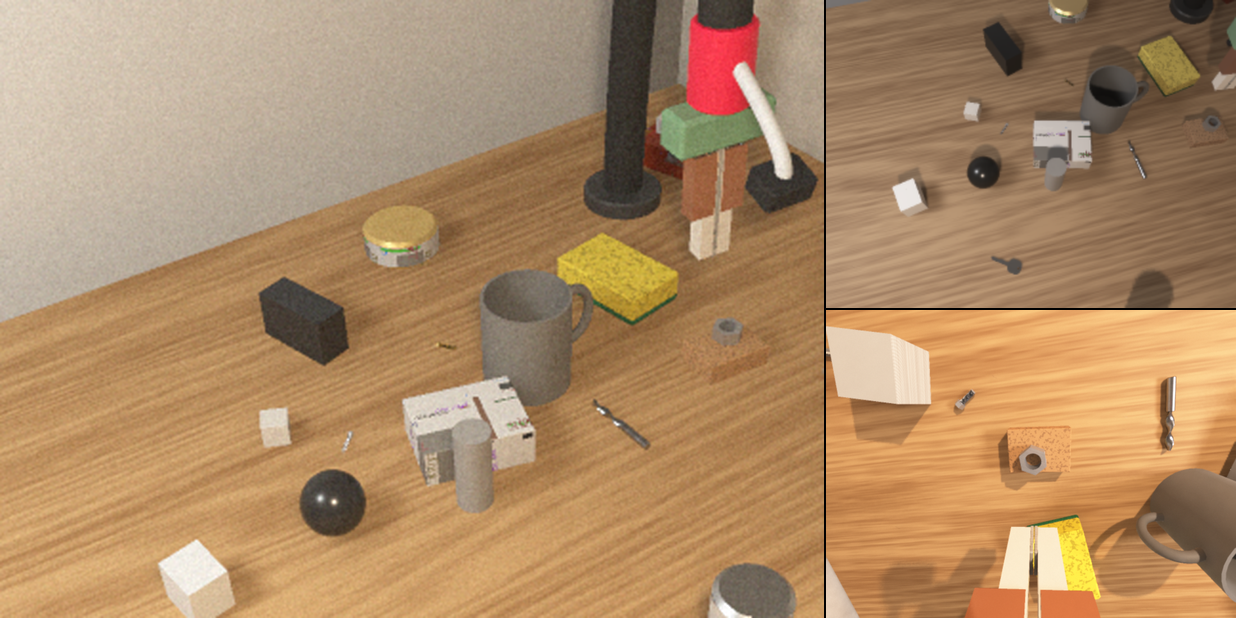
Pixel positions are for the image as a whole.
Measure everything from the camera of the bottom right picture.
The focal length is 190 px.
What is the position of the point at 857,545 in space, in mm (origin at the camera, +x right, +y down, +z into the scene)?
(-259, 121, 282)

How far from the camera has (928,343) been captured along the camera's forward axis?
195 millimetres

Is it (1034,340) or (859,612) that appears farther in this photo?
(859,612)

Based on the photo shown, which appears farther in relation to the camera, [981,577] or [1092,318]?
[981,577]

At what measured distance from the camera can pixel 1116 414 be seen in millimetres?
205

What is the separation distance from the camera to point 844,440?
0.23 meters

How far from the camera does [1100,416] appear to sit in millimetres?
206

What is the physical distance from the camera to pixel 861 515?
0.869 feet

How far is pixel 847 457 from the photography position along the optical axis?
0.24m

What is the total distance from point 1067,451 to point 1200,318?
0.17m

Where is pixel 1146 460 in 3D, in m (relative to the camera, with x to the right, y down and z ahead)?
(0.134, -0.004, 0.218)

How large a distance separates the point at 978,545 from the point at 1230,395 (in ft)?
1.13

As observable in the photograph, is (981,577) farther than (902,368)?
Yes

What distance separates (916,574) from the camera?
0.29m

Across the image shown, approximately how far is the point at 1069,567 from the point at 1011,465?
14.4cm

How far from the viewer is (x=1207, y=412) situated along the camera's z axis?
199 millimetres
